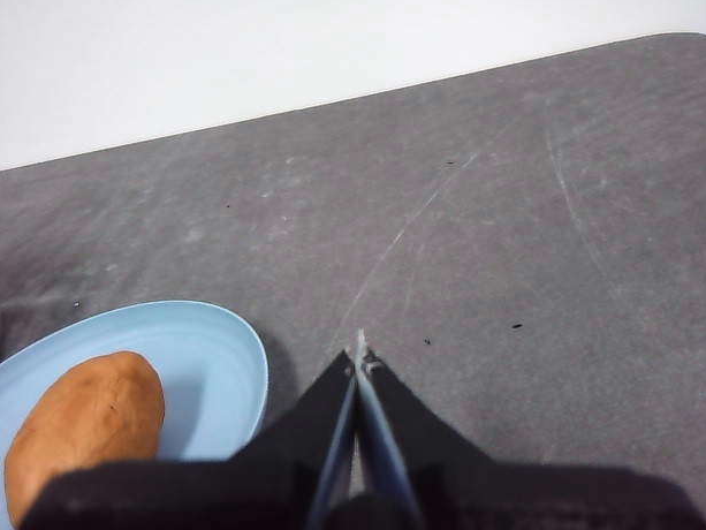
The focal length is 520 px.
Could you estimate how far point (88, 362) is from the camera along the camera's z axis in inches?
10.48

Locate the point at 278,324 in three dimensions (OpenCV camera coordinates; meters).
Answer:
(-0.051, 0.040, 0.353)

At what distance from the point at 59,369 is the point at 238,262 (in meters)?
0.15

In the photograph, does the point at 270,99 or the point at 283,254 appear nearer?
the point at 283,254

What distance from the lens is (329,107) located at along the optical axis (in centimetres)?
73.6

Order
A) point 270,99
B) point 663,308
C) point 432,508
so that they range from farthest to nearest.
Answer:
point 270,99 > point 663,308 > point 432,508

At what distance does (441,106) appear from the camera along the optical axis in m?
0.64

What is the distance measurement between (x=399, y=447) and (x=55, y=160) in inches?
33.65

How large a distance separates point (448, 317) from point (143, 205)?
0.39m

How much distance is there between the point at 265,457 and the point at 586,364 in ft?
0.78

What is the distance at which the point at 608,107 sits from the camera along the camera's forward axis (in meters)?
0.53

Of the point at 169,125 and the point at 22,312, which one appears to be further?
the point at 169,125

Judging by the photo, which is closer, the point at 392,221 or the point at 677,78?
the point at 392,221

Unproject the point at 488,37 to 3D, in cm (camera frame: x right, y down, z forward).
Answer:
(18.1, -30.4, 69.2)

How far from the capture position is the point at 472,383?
0.909 ft

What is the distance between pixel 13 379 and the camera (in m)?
0.33

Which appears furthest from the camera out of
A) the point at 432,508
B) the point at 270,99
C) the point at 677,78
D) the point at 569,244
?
the point at 270,99

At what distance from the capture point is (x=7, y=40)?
2.320 ft

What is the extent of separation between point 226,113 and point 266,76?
0.08m

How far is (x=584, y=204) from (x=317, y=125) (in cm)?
39.0

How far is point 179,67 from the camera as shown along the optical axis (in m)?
0.73

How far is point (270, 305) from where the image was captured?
37.2 cm

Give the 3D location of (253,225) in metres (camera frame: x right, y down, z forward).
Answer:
(-0.091, -0.037, 0.480)
